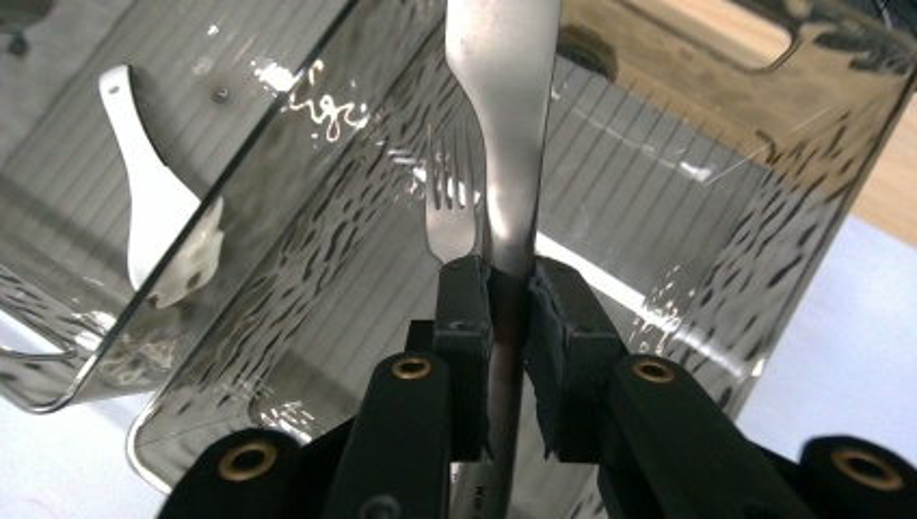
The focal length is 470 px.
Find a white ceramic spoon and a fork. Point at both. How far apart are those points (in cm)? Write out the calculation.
White ceramic spoon: at (163, 200), depth ≈ 21.9 cm
Fork: at (450, 217), depth ≈ 22.3 cm
Difference across the image ≈ 13.5 cm
Depth difference = 22.3 - 21.9 = 0.4 cm
Total distance = √(difference across the image² + depth difference²) = √(13.5² + 0.4²) = 13.5 cm
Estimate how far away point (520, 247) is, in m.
0.10
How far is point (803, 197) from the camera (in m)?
0.18
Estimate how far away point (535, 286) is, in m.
0.10
